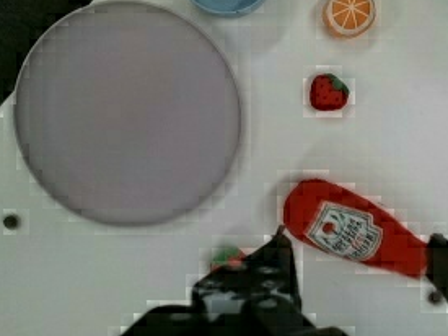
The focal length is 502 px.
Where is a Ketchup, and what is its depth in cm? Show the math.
Location: (391, 250)
Edges: (347, 258), (367, 199)
Size in the image = √((367 - 347)² + (258 - 199)²) = 62 px
Actual size ≈ 6.9 cm
Depth = focal length · actual size / size in the image = 502 · 6.9 / 62 = 55.9 cm
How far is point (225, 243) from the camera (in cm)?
59.0
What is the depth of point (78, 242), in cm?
58.9
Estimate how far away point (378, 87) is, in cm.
59.7
